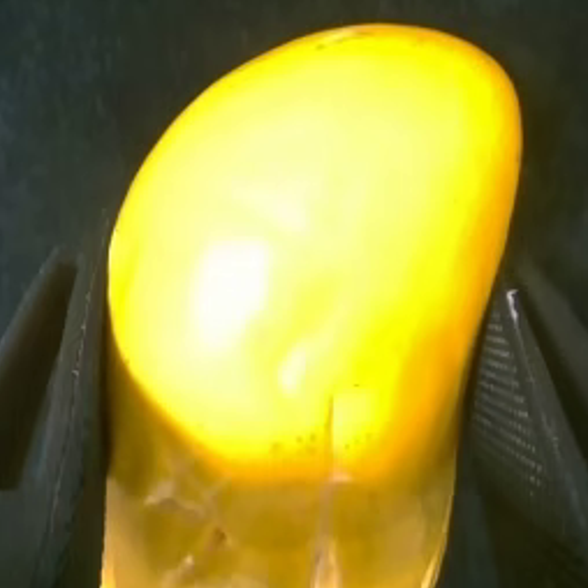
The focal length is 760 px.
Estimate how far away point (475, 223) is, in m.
0.103
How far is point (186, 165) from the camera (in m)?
0.107
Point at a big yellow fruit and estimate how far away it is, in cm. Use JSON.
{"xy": [306, 251], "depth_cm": 9.7}
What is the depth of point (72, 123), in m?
0.122
